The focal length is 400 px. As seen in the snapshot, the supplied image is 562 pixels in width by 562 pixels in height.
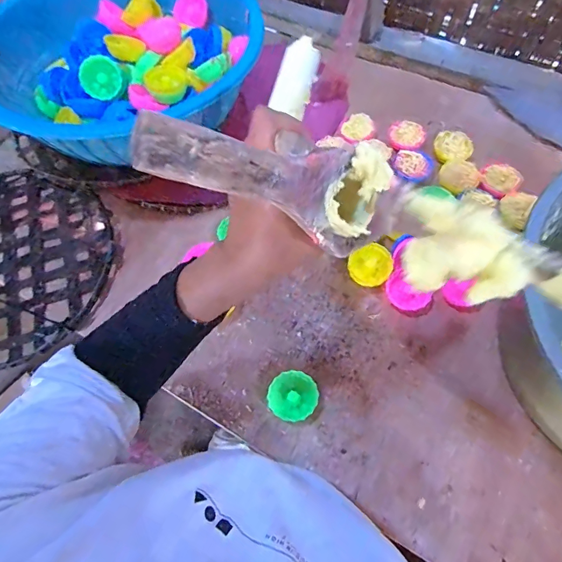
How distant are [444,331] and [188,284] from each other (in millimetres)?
387

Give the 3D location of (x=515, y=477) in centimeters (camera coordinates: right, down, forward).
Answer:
(27.5, 23.0, 47.0)

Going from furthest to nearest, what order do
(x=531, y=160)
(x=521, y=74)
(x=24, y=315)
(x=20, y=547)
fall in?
1. (x=521, y=74)
2. (x=531, y=160)
3. (x=24, y=315)
4. (x=20, y=547)

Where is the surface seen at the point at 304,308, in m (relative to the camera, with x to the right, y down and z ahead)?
(0.034, 0.039, 0.575)

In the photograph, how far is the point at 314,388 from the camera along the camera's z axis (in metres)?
0.497

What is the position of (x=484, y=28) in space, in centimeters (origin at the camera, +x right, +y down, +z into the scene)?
(41.0, -50.9, 80.9)

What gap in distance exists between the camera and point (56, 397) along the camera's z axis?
308 mm

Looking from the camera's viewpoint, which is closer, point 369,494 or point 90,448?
point 90,448

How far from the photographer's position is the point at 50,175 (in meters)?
0.671

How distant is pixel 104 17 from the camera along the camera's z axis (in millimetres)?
678

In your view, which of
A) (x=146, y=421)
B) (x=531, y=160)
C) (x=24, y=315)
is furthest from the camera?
(x=531, y=160)

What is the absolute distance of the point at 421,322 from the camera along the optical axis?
0.567m

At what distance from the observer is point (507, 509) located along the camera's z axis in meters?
0.452

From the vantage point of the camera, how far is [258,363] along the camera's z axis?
541mm

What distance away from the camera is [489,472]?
47.3 cm

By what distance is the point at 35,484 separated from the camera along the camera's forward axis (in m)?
0.241

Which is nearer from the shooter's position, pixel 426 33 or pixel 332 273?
pixel 332 273

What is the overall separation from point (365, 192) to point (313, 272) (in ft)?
1.128

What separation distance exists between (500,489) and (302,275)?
1.181ft

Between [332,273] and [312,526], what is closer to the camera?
[312,526]

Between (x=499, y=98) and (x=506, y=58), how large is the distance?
0.450 feet

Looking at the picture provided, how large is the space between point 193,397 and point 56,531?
301mm

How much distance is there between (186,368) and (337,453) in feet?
0.730
